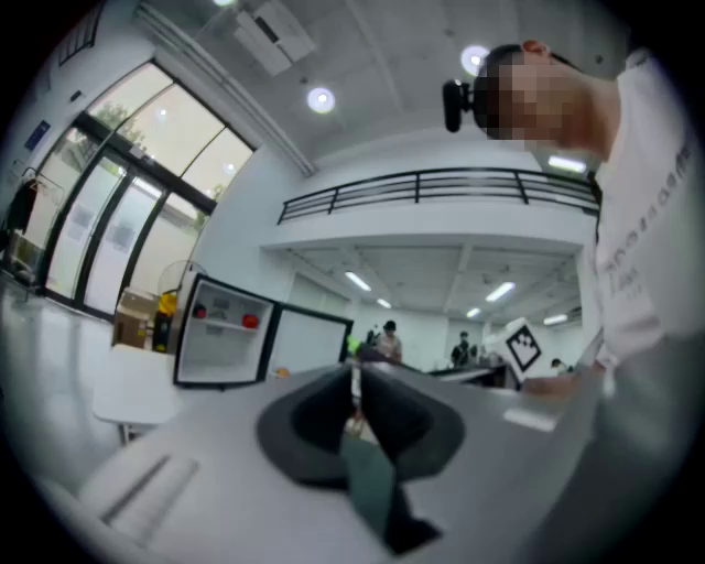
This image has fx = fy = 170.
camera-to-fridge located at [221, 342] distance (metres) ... 0.74
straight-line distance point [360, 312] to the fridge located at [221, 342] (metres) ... 5.75
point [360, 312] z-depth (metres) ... 6.34
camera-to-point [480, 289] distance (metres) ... 3.30
